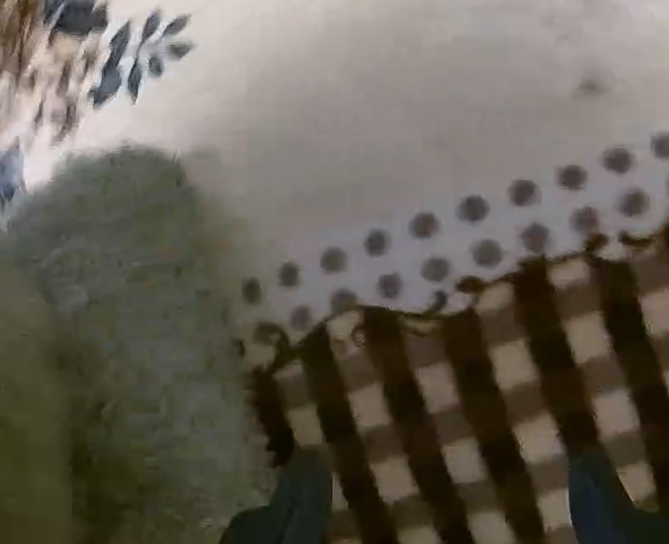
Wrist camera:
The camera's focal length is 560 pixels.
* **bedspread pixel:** (544, 411)
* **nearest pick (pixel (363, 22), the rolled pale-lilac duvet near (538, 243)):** Rolled pale-lilac duvet not visible.
